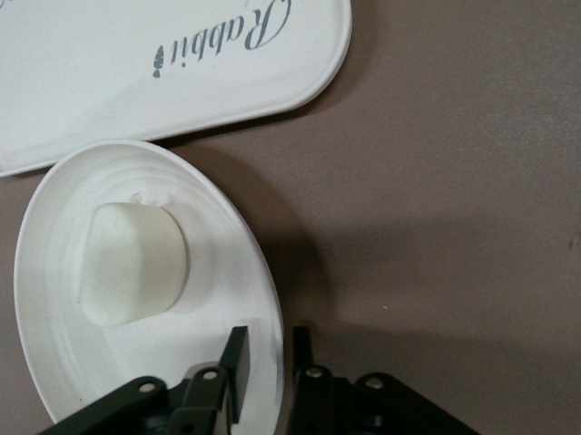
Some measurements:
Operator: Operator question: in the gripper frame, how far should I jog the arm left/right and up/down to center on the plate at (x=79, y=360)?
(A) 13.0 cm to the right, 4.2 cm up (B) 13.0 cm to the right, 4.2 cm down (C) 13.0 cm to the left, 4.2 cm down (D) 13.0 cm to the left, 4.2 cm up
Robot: (C) 13.0 cm to the left, 4.2 cm down
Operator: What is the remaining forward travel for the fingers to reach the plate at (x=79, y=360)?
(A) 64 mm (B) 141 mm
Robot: (A) 64 mm
